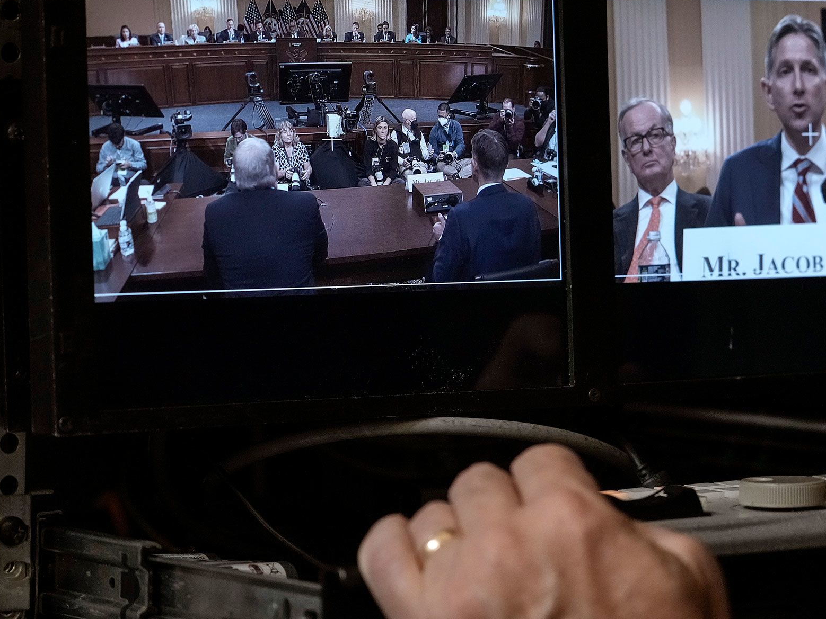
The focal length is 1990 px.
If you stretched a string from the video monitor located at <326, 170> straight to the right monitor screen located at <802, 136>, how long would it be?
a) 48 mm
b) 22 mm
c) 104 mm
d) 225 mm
d

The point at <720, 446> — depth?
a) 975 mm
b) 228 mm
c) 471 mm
a

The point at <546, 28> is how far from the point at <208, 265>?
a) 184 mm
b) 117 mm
a

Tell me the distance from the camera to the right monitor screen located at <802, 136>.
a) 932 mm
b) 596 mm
a

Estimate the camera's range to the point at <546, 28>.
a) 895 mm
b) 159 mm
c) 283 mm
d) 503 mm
a

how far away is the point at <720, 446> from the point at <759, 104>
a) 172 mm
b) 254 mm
a

